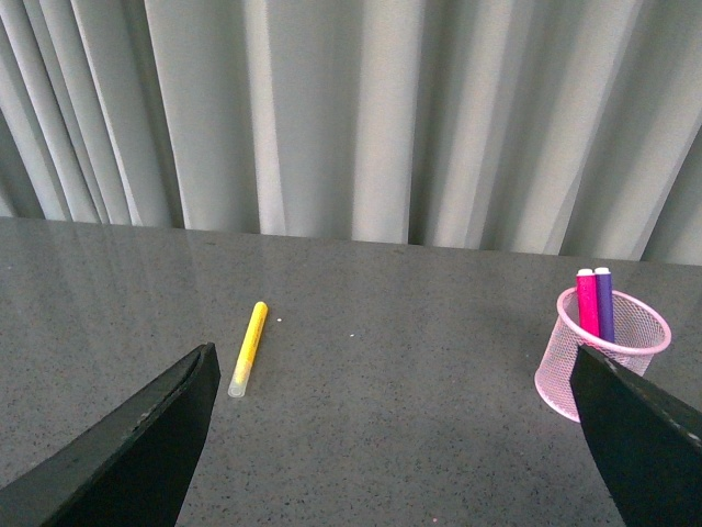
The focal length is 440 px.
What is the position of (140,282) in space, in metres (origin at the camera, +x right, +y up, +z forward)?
(-0.274, -0.016, 0.569)

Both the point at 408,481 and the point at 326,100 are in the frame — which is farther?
the point at 326,100

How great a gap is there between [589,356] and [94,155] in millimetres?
697

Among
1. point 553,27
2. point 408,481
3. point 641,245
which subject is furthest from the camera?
point 641,245

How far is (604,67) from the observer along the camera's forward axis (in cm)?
52.0

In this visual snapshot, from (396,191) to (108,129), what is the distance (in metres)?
0.409

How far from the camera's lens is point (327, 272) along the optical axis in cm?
60.3

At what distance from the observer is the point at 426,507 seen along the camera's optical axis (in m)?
0.323

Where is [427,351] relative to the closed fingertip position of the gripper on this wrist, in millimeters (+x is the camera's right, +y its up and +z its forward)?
(73, -66, 370)

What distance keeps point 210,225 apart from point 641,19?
639mm

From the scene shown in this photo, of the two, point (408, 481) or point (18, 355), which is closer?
point (408, 481)

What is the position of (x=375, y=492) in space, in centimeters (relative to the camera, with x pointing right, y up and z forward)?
(1.9, -16.9, 33.2)

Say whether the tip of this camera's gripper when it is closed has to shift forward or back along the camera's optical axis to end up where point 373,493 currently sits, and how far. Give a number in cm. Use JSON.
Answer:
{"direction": "forward", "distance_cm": 22.9}

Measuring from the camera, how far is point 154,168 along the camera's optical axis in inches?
26.47

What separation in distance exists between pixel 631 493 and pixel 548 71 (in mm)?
601

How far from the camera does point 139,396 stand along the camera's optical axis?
7.8 centimetres

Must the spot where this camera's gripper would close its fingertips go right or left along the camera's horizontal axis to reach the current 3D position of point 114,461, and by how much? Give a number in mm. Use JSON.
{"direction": "left", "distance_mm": 44}

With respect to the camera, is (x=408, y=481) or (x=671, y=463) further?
(x=408, y=481)

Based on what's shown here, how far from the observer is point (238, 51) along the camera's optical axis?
0.575 m

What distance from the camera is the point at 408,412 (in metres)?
0.400

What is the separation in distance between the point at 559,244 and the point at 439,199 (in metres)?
0.203

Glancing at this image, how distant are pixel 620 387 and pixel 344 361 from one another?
0.381 metres

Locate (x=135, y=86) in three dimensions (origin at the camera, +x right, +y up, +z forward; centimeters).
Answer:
(-29.7, 25.4, 59.9)

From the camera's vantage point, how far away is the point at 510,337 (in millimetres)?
498

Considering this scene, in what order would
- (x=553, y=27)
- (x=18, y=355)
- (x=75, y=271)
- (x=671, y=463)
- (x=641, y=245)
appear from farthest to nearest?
(x=641, y=245) → (x=75, y=271) → (x=553, y=27) → (x=18, y=355) → (x=671, y=463)

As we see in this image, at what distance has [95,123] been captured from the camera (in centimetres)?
59.7

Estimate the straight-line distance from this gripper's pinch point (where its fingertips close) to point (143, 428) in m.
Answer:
0.053
